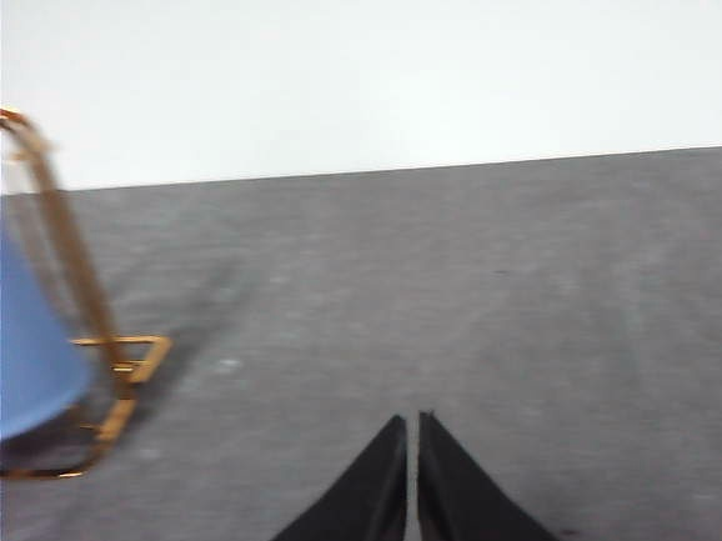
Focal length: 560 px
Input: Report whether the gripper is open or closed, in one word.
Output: Closed
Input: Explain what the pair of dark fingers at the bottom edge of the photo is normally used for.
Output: They are normally used for grasping and holding objects.
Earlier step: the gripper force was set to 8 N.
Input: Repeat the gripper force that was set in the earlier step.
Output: The gripper force was set to 8 N.
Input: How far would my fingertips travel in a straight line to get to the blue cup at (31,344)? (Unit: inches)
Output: 9.0 inches
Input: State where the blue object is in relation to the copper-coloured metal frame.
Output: Inside the metal frame
